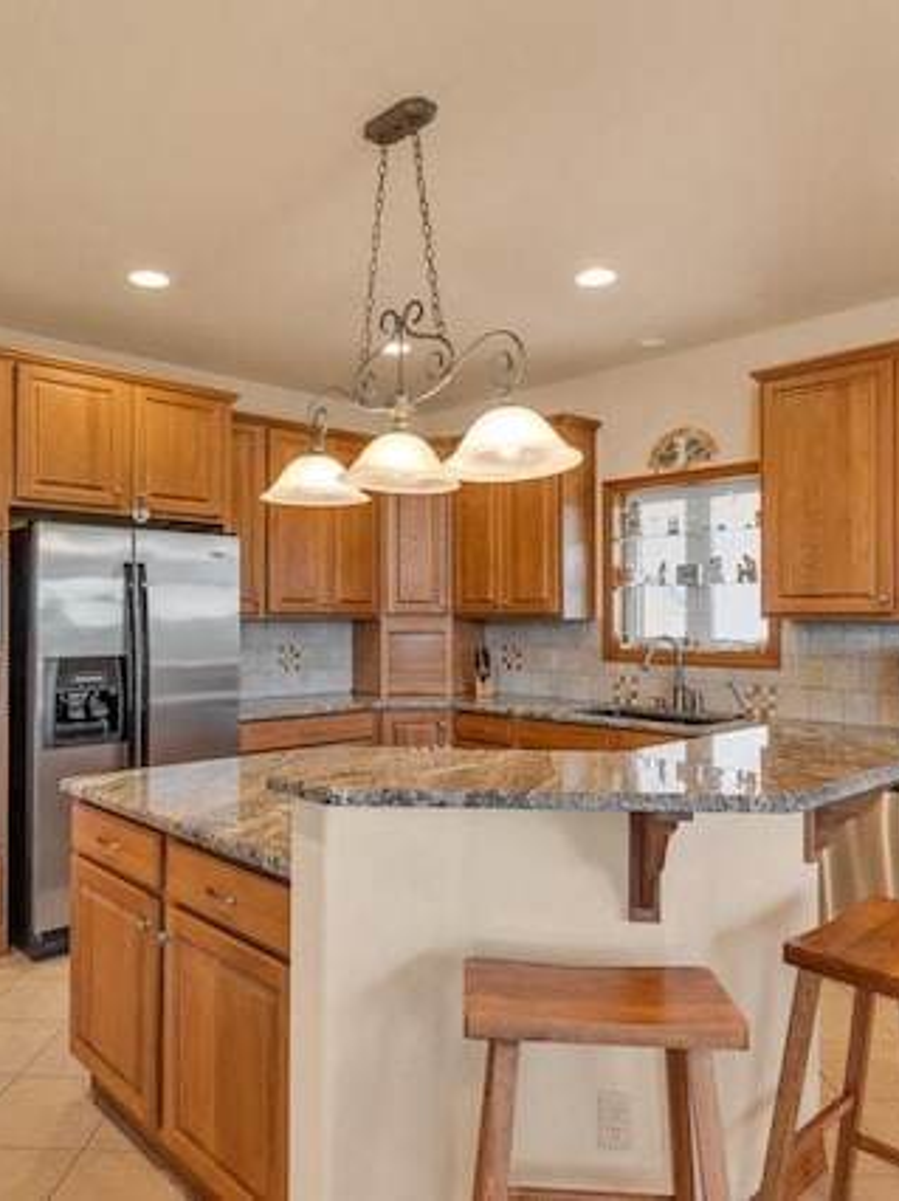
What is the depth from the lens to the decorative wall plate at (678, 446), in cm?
452.0
